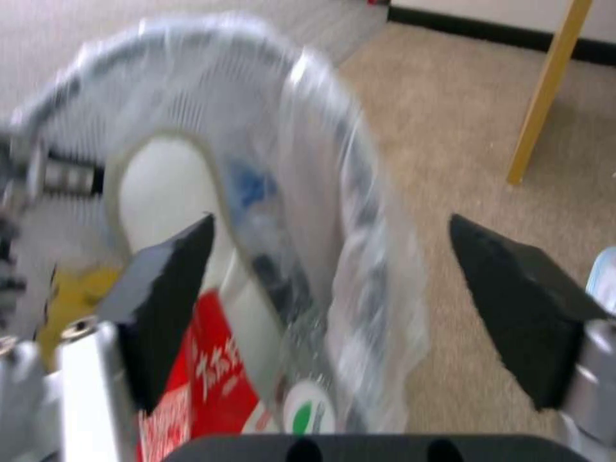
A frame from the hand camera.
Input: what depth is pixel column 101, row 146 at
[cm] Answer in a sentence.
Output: The camera is separated from pixel column 101, row 146 by 19.8 centimetres.
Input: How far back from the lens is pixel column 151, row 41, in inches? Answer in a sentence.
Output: Measured from the camera, pixel column 151, row 41 is 7.4 inches away.
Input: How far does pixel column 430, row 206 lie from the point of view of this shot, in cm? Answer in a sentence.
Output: From the viewpoint of this photo, pixel column 430, row 206 is 62.9 centimetres away.
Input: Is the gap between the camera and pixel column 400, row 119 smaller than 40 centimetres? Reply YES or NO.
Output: NO
